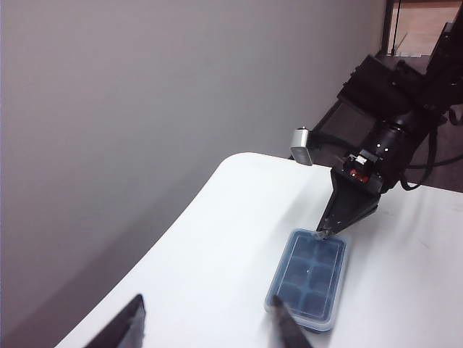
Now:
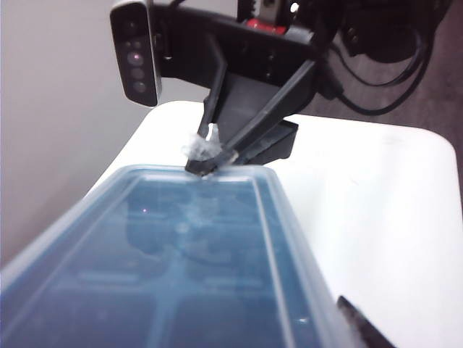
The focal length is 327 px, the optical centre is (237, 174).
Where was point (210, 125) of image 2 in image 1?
moved
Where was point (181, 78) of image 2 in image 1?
moved
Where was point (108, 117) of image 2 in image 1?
[177, 158]
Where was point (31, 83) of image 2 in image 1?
[121, 125]
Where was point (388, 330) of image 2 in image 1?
out of view
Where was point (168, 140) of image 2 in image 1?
[240, 184]
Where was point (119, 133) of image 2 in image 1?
[183, 174]
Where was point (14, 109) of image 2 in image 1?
[105, 146]
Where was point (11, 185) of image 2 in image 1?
[90, 213]
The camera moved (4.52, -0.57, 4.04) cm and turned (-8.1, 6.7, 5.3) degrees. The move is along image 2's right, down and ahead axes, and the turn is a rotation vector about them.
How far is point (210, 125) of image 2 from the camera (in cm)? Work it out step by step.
In image 1: it moved, so can't triangulate
Depth by eye ≈ 16.2 cm
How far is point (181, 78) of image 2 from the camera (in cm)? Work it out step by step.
In image 1: it moved, so can't triangulate
Depth by eye ≈ 22.5 cm
